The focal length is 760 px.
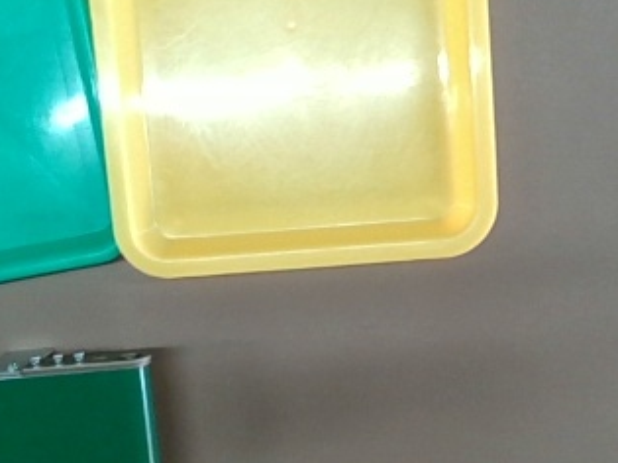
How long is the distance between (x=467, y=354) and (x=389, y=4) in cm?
25.7

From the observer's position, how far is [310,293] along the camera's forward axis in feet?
1.818

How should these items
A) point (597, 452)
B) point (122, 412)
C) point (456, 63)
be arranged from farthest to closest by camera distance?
point (597, 452)
point (456, 63)
point (122, 412)

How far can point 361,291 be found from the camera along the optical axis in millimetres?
554

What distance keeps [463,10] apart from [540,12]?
0.202 ft

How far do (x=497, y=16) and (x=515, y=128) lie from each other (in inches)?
3.11

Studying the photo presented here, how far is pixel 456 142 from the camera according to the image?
538 millimetres

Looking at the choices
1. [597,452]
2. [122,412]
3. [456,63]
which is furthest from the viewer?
[597,452]

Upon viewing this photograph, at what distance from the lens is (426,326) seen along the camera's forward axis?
21.89 inches

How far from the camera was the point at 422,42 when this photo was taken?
1.759 feet

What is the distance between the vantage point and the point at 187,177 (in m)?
0.547

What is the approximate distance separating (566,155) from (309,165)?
0.184m

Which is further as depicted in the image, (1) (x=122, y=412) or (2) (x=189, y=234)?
(2) (x=189, y=234)

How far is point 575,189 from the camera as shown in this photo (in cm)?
54.5

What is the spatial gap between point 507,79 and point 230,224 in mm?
222

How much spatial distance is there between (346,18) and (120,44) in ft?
0.514

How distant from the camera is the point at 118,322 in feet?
1.830

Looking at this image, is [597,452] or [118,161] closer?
[118,161]

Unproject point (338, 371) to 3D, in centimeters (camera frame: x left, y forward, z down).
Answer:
(-2.2, 56.0, 10.4)

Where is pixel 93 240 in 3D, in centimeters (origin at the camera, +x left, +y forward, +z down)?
(15.4, 54.2, 0.6)

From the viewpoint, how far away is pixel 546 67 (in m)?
0.537

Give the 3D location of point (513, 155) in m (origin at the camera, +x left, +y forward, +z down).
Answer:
(-0.146, 0.543, -0.054)

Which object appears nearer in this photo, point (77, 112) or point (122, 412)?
point (122, 412)
